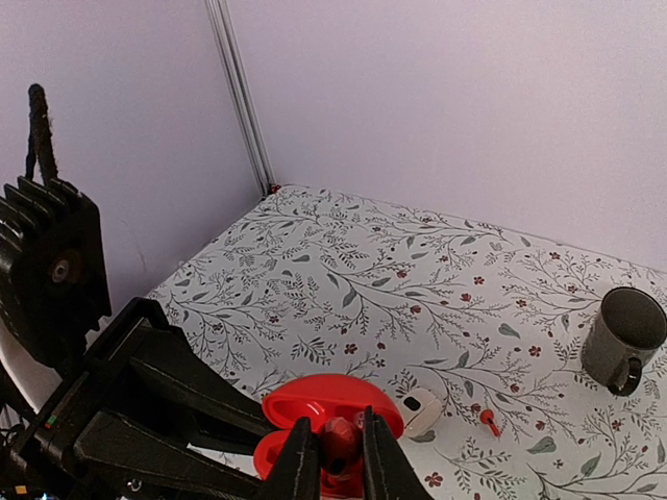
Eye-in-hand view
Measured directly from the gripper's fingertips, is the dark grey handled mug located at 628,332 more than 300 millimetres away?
Yes

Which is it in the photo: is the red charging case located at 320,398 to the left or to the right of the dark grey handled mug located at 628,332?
Left

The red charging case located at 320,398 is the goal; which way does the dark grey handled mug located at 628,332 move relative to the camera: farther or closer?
Closer

